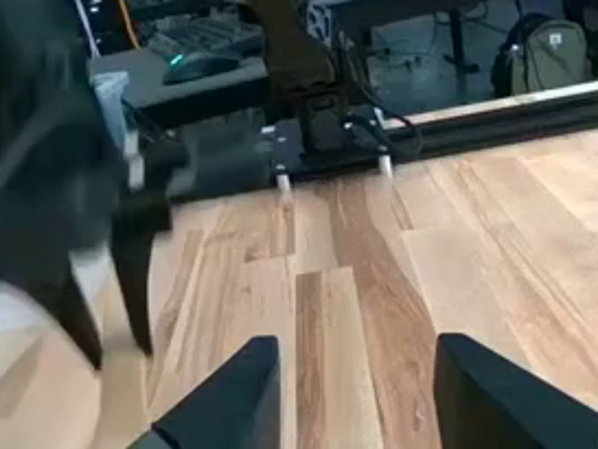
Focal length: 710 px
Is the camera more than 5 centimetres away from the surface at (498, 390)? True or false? True.
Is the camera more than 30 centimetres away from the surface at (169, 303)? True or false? True.
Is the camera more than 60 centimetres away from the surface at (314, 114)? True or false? True.
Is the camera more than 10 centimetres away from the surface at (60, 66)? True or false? True.
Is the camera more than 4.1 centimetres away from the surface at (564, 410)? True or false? True.
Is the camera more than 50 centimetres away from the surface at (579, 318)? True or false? False.
